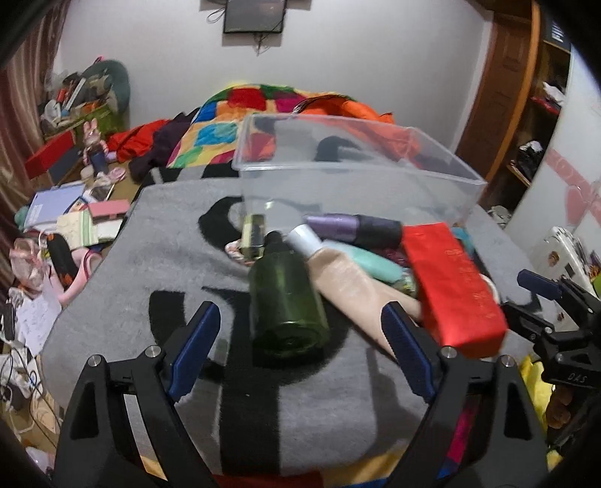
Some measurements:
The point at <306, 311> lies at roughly 11.1cm from the camera.
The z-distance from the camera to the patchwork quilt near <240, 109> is 69.5cm.
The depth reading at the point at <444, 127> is 182.3cm.
